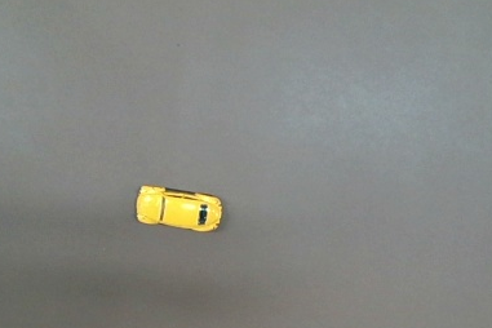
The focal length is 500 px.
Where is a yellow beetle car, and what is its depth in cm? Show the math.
Position in the image: (160, 204)
Edges: (136, 202), (221, 215)
Size in the image = √((221 − 136)² + (215 − 202)²) = 86 px
Actual size ≈ 10.5 cm
Depth = focal length × actual size ÷ size in the image = 500 × 10.5 ÷ 86 = 61.0 cm
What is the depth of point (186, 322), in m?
0.67
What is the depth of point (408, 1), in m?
0.59
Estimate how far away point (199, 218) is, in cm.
60.8
